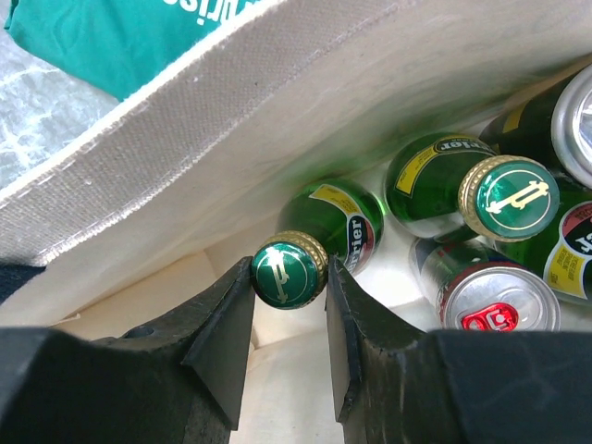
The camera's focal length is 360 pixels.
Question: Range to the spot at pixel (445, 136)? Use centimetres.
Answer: ~19.1 centimetres.

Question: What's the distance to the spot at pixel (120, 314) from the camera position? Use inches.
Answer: ~8.4 inches.

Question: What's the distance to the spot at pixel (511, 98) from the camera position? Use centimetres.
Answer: ~21.7 centimetres.

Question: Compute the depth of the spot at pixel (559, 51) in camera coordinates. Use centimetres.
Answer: ~13.8 centimetres.

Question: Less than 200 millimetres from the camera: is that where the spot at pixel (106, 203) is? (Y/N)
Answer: Y.

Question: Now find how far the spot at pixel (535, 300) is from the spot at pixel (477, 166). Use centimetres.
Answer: ~8.6 centimetres.

